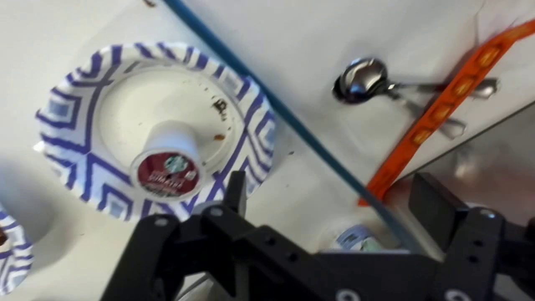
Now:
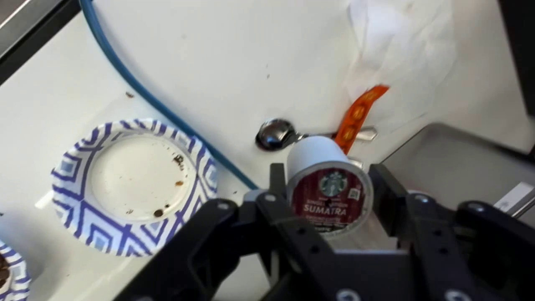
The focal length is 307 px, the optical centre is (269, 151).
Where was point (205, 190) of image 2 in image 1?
[256, 152]
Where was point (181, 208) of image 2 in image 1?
[221, 169]
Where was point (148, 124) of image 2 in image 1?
[179, 53]
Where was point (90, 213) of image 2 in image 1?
[100, 170]
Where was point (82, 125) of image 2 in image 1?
[79, 45]
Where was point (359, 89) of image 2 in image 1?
[500, 19]
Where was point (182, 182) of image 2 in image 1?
[223, 136]
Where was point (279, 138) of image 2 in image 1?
[366, 87]
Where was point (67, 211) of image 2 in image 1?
[67, 169]
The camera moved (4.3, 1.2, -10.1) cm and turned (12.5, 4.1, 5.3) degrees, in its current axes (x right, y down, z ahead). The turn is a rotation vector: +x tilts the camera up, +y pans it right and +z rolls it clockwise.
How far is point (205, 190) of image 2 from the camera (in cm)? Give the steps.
Same point in image 1: (256, 152)
Lens distortion: small
Corrected for the turn = (256, 152) rotated by (-12.5, -4.1, -5.3) degrees = (237, 223)
Disparity in y = 223 − 190 = 33 px
Pixels from centre = 223 − 151 = 72 px
Depth = (focal length × move down − pixels from centre × move ahead) / disparity = (307 × 1.2 − 72 × (-10.1)) / 33 = (368.4 − (-727.2)) / 33 = 1095.6 / 33 = 33.2 cm
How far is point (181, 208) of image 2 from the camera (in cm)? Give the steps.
Same point in image 1: (221, 169)
Lens distortion: small
Corrected for the turn = (221, 169) rotated by (-12.5, -4.1, -5.3) degrees = (201, 245)
Disparity in y = 245 − 208 = 37 px
Pixels from centre = 245 − 151 = 94 px
Depth = (focal length × move down − pixels from centre × move ahead) / disparity = (307 × 1.2 − 94 × (-10.1)) / 37 = (368.4 − (-949.4)) / 37 = 1317.8 / 37 = 35.6 cm
